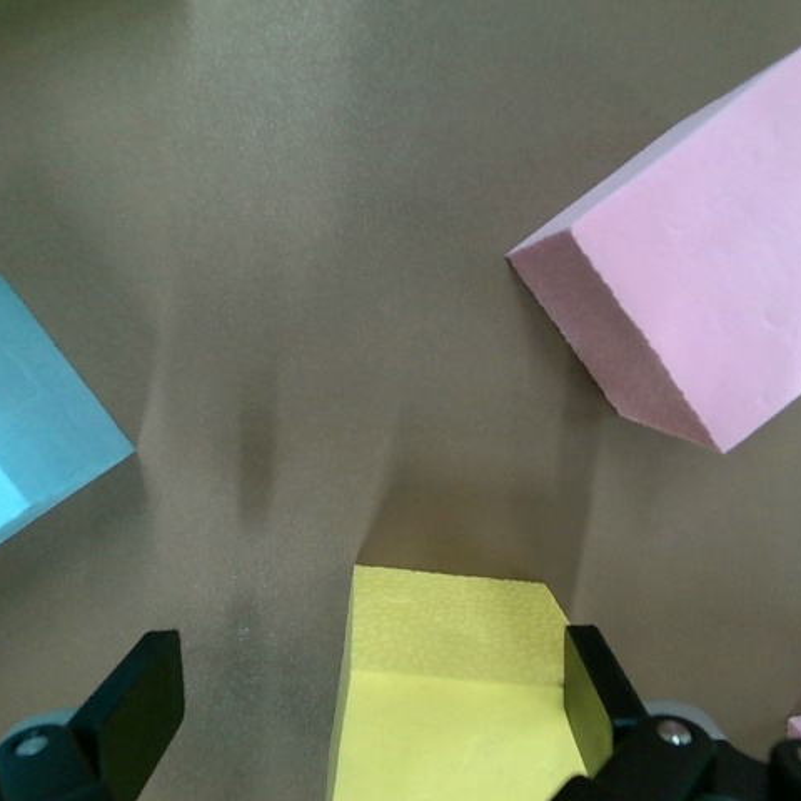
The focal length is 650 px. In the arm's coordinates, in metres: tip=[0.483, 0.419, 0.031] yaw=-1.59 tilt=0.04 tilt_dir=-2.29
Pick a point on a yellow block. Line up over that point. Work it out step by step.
Yellow block: pixel (453, 685)
Where the gripper would land: (372, 638)
Offset right in the image ≈ 0.017 m
Offset up in the image ≈ 0.003 m
Image right, in the arm's axes = (cos(yaw), sin(yaw)) = (cos(-1.59), sin(-1.59)) = (-0.019, -1.000)
Image up, in the arm's axes = (-sin(yaw), cos(yaw)) = (1.000, -0.019)
Move = offset right × image right + offset up × image up = 0.017 × (-0.019, -1.000) + 0.003 × (1.000, -0.019) = (0.003, -0.017) m
Goal = tip + move = (0.483, 0.419) + (0.003, -0.017) = (0.486, 0.402) m
Length of the move = √(0.003² + (-0.017)²) = 0.017 m
Already lined up (within 0.02 m)? 0.017 < 0.02, so yes
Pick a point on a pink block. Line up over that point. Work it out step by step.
Pink block: pixel (736, 267)
Where the gripper would land: (372, 638)
Offset right in the image ≈ 0.077 m
Offset up in the image ≈ 0.091 m
Image right, in the arm's axes = (cos(yaw), sin(yaw)) = (cos(-1.59), sin(-1.59)) = (-0.019, -1.000)
Image up, in the arm's axes = (-sin(yaw), cos(yaw)) = (1.000, -0.019)
Move = offset right × image right + offset up × image up = 0.077 × (-0.019, -1.000) + 0.091 × (1.000, -0.019) = (0.090, -0.079) m
Goal = tip + move = (0.483, 0.419) + (0.090, -0.079) = (0.573, 0.340) m
Length of the move = √(0.090² + (-0.079)²) = 0.120 m
Already lined up (within 0.02 m)? 0.120 ≥ 0.02, so no
